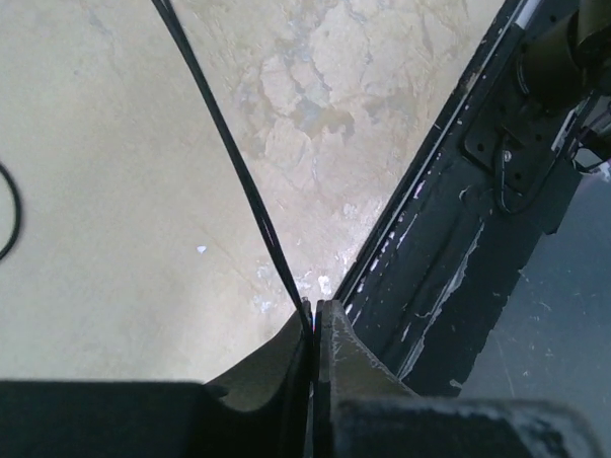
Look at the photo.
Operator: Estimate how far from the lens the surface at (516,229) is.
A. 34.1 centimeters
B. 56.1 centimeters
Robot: A
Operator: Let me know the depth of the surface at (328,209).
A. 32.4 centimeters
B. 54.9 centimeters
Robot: A
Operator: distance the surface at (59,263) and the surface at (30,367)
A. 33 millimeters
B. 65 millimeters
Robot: B
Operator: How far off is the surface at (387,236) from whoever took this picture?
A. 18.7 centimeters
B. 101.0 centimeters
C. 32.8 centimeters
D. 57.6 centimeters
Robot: C
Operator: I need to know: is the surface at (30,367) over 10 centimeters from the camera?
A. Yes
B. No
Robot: A
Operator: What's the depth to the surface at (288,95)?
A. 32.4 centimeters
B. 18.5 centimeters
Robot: A
